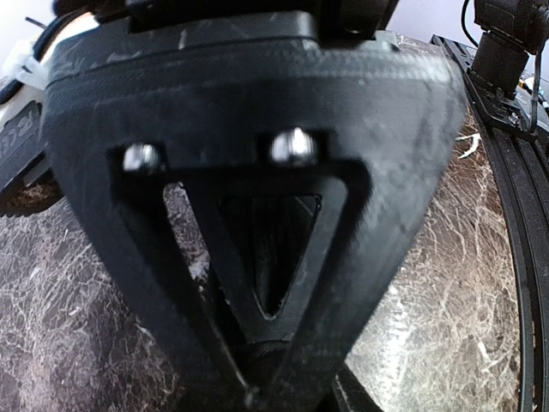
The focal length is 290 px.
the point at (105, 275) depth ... 12.8 centimetres
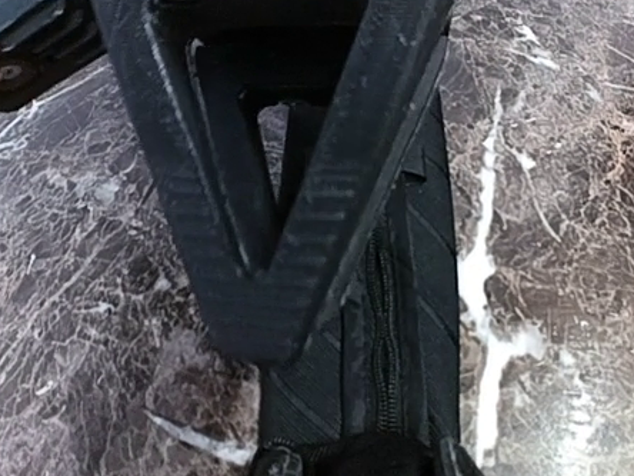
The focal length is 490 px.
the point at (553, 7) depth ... 24.8 centimetres
